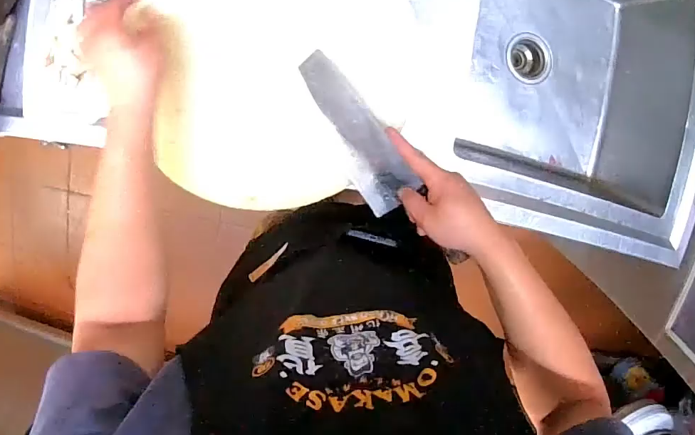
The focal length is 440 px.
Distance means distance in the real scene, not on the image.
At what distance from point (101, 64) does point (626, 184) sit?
943 mm

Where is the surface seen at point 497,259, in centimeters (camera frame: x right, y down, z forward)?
(16.0, 4.3, 44.2)

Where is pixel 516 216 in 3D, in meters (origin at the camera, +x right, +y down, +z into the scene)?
(0.257, -0.003, 0.627)

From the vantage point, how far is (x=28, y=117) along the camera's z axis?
535 mm

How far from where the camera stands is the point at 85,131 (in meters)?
0.53

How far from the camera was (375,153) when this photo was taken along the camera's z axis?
51.7cm

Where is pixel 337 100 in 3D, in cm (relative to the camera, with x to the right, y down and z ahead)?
(-1.0, -13.6, 49.9)

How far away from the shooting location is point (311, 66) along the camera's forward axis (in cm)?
49.5

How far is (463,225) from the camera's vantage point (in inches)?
17.85

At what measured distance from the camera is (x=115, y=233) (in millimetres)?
359

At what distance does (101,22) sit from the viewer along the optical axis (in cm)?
36.2

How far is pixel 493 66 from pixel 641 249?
46.1 cm

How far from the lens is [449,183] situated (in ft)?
1.53

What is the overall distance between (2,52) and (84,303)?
18.57 inches

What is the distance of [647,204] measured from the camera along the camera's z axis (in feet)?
2.46

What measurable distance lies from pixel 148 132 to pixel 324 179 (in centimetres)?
22.7
